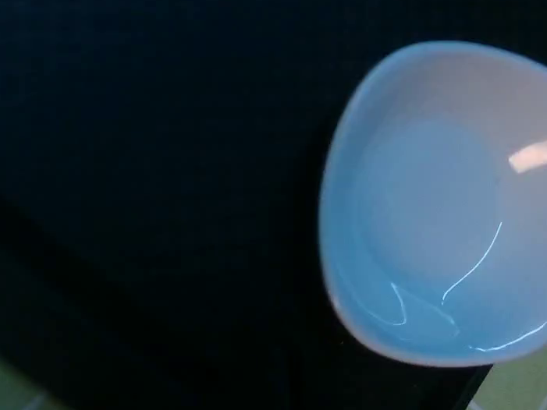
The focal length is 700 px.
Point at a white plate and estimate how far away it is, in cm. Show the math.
Location: (456, 206)
Edges: (437, 366), (474, 44)
Size in pixels = sqrt((474 - 437)^2 + (366 - 44)^2) = 324 px
Real size: about 13.3 cm
Depth = focal length * real size / size in pixels = 700 * 13.3 / 324 = 28.7 cm
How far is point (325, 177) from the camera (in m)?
0.262
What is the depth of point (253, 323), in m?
0.282
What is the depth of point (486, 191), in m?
0.317
